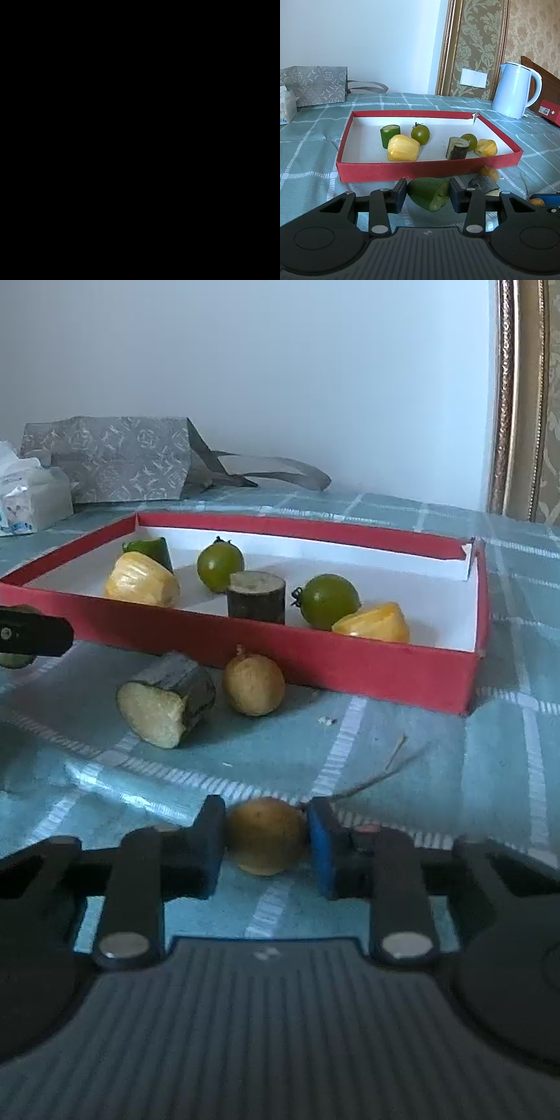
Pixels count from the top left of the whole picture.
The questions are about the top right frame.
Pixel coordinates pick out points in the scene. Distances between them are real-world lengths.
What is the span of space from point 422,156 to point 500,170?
0.472ft

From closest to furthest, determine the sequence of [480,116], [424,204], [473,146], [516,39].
[424,204]
[473,146]
[480,116]
[516,39]

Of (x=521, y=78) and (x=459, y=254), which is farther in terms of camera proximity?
(x=521, y=78)

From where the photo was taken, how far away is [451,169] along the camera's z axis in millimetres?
222

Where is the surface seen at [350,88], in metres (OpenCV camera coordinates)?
(-0.274, -0.204, 0.571)

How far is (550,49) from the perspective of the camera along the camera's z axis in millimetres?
914

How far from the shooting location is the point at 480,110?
1.918 ft

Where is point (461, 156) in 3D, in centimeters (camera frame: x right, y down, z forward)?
(6.7, 2.8, 25.7)

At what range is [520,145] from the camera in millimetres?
366

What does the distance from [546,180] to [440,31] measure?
0.772 meters

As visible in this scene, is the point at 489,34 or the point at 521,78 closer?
the point at 521,78

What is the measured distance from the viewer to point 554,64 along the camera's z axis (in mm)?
1011

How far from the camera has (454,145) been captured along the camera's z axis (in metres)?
0.251

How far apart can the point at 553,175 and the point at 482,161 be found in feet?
0.663

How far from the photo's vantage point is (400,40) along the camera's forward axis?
0.689 m

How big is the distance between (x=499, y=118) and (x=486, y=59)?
1.437 feet

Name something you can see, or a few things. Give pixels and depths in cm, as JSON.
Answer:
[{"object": "bench", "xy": [300, 168], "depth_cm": 19.8}, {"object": "green cucumber wedge", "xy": [429, 192], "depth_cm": 12.3}]

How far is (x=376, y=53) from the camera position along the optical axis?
687 mm
